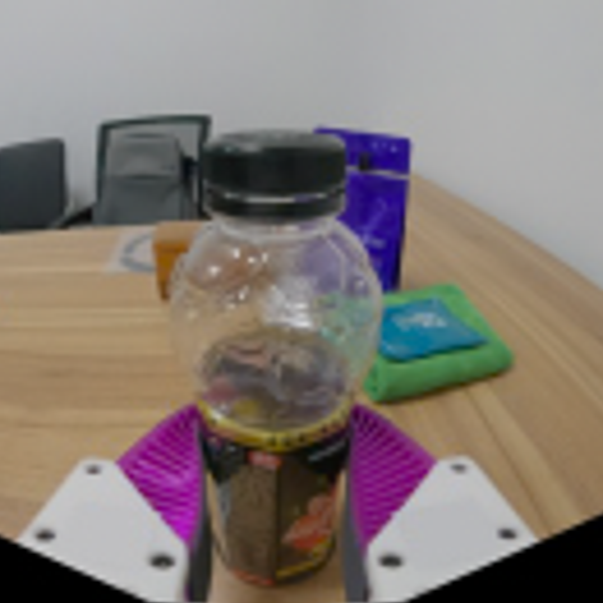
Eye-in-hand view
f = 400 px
Can you tell how far the spot at 365,425 is from the camera? (Unit: centimetres) Leave out the unit. Answer: 12.7
Can you tell how far the spot at 2,260 is from the camera? (Unit: centimetres) Leave out the unit. Answer: 53.2
Can you tell how far the spot at 338,52 is from the camera? (Unit: centimetres) Leave out the unit. Answer: 154.1
Can you tell how far the spot at 20,347 is from the camera? (Unit: centimetres) Leave out the unit. Answer: 35.3
Can you tell how far the spot at 168,361 is from the camera? (Unit: centimetres) Leave out the unit. Answer: 37.0
Can you tell how far the spot at 494,62 is from the camera? (Unit: centimetres) Leave out the unit. Answer: 72.7
